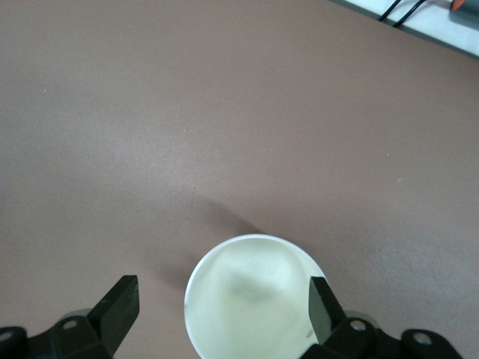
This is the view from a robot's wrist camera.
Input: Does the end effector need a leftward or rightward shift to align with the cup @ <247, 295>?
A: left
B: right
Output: B: right
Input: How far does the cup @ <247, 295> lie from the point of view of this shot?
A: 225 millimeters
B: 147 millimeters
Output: A: 225 millimeters
